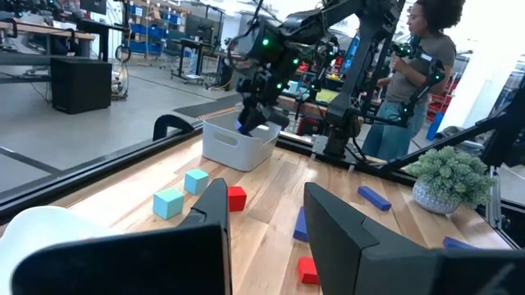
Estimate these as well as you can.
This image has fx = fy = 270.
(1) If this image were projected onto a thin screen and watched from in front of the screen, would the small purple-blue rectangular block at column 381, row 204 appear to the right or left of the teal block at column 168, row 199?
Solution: right
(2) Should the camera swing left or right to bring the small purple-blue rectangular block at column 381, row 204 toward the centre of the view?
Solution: right
